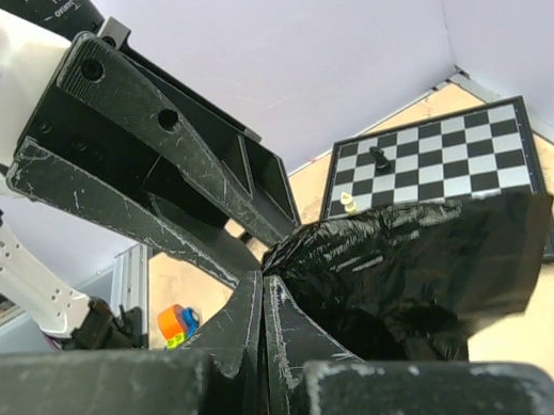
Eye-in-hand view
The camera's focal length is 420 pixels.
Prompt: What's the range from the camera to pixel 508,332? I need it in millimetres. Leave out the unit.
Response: 456

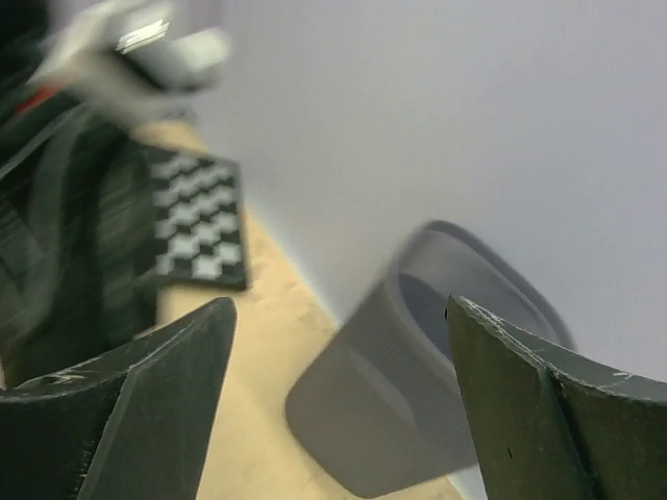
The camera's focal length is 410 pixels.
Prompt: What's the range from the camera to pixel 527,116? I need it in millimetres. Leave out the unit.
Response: 501

